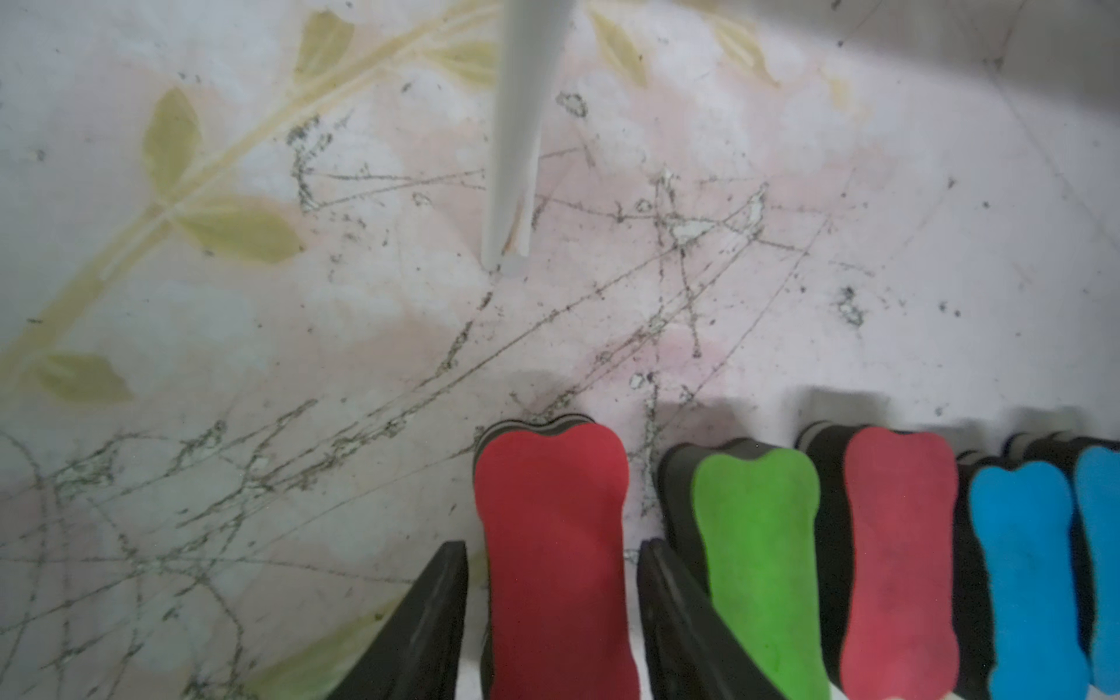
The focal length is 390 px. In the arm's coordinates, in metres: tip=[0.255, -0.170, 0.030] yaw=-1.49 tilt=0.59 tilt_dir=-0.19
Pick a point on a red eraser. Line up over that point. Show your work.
Red eraser: pixel (550, 486)
Going straight down, the gripper lands at: (553, 563)
Error right in the image ≈ -0.002 m
Error up in the image ≈ 0.018 m
Image right, in the arm's axes = (cos(yaw), sin(yaw)) = (cos(-1.49), sin(-1.49)) = (0.081, -0.997)
Image up, in the arm's axes = (-sin(yaw), cos(yaw)) = (0.997, 0.081)
Move = error right × image right + error up × image up = -0.002 × (0.081, -0.997) + 0.018 × (0.997, 0.081) = (0.018, 0.003) m
Target = tip + move = (0.255, -0.170) + (0.018, 0.003) = (0.273, -0.167) m
Distance to move = √(0.018² + 0.003²) = 0.018 m
Lined up before the move (within 0.02 m)? 0.018 < 0.02, so yes
